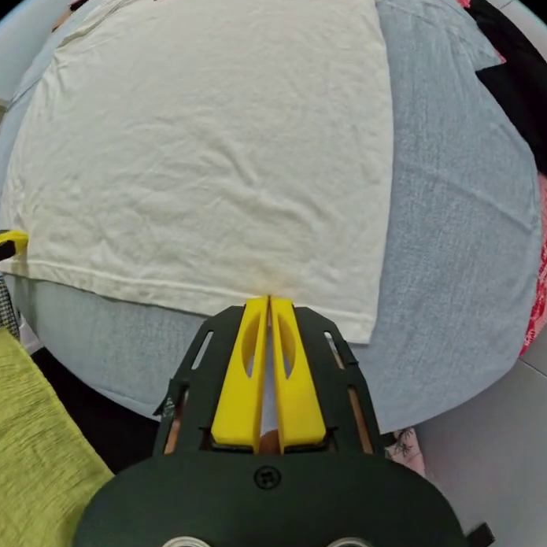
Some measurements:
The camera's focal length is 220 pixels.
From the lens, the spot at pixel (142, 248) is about 22.8 cm away.
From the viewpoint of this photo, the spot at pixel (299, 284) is 22.1 cm away.
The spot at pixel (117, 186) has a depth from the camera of 22.2 cm.
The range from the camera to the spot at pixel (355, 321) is 21.7 cm.
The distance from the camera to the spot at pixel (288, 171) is 21.3 cm.
